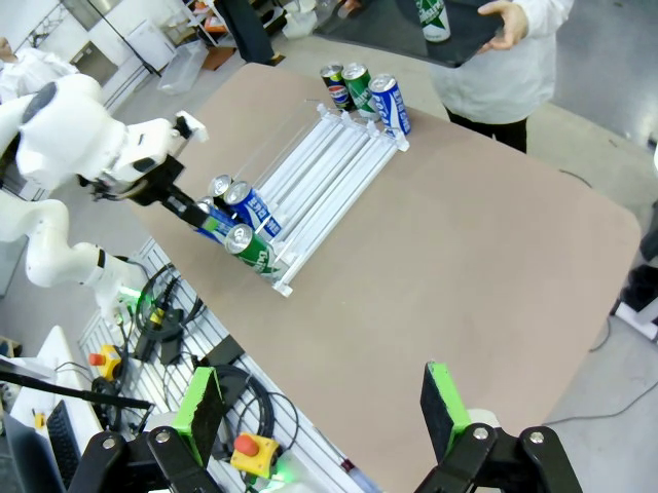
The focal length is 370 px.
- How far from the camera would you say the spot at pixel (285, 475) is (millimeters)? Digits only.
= 657
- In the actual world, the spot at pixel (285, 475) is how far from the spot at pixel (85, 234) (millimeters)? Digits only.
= 3024
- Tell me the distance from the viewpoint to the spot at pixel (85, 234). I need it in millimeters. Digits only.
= 2790
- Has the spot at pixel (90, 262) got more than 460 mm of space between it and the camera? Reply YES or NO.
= YES.
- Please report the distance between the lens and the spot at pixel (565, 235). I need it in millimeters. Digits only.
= 522
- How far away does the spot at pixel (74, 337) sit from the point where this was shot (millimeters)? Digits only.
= 2303
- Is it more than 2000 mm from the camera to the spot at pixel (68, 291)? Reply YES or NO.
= YES.
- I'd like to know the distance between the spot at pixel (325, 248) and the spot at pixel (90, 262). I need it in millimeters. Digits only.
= 658
